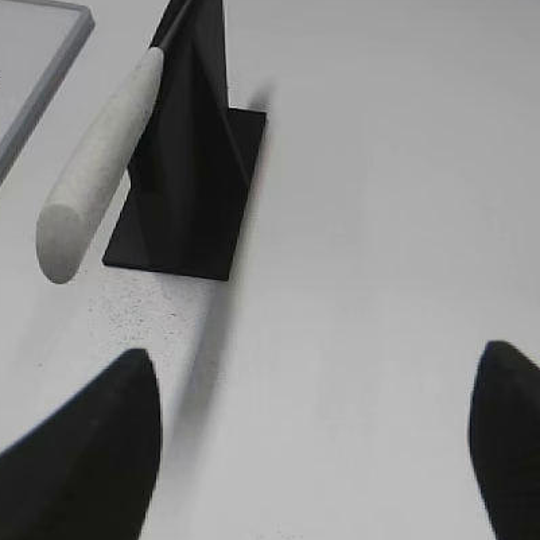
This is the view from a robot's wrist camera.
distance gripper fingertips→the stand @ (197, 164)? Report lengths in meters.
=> 0.313m
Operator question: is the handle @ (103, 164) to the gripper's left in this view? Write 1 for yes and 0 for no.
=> 1
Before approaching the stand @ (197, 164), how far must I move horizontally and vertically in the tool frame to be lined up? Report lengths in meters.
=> left by 0.071m; down by 0.043m
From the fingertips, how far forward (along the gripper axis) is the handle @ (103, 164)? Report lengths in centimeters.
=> 15.8cm
